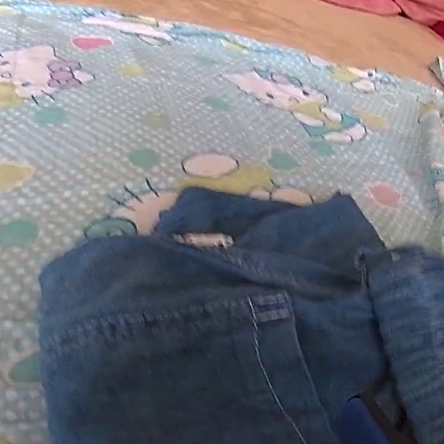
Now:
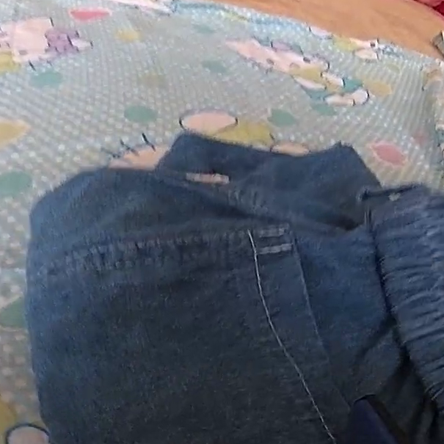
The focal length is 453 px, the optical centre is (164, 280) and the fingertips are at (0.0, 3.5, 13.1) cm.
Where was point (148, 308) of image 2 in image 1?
[155, 376]
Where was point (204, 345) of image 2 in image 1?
[207, 408]
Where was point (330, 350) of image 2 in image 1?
[327, 407]
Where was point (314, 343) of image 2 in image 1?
[311, 400]
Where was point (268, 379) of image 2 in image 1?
[266, 436]
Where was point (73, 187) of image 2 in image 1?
[82, 253]
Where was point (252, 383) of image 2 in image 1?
[251, 441]
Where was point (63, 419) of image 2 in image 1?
out of view
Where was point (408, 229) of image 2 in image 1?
[405, 291]
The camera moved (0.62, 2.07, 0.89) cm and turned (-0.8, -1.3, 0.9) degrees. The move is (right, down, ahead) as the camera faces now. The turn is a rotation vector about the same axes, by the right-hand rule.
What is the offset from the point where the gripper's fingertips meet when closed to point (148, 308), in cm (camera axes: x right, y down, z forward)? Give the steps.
Same point in image 1: (155, 376)
Lens distortion: small
With the camera's turn undone = (155, 376) rotated by (0.8, 1.3, -0.9) degrees = (167, 369)
Disparity in y = 369 - 308 = 61 px
Pixels from centre = 369 - 280 = 89 px
Depth = (focal length * move down - pixels from centre * move ahead) / disparity = (453 * 2.07 - 89 * 0.89) / 61 = (937.71 - 79.21) / 61 = 858.5 / 61 = 14.1 cm
Right of the camera = (x - centre x) * depth / focal length = (148 - 164) * 14.1 / 453 = -0.5 cm
Down from the camera = (y - centre y) * depth / focal length = (308 - 280) * 14.1 / 453 = 0.9 cm
Offset = (right, down, depth) - fingertips = (-0.5, 0.9, 14.1) - (0.0, 3.5, 13.1) = (-0.5, -2.6, 1.0) cm
Would the fingertips close on that exact spot? no
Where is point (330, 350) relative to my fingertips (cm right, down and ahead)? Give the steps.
Same point in image 1: (327, 407)
Lens distortion: too large to triangulate
Depth by eye ≈ 13.4 cm
Right of the camera ≈ 5.2 cm
Down from the camera ≈ 2.2 cm
Offset = (right, down, depth) - fingertips = (5.2, 2.2, 13.4) - (0.0, 3.5, 13.1) = (5.2, -1.3, 0.3) cm
Would the fingertips close on that exact spot? no
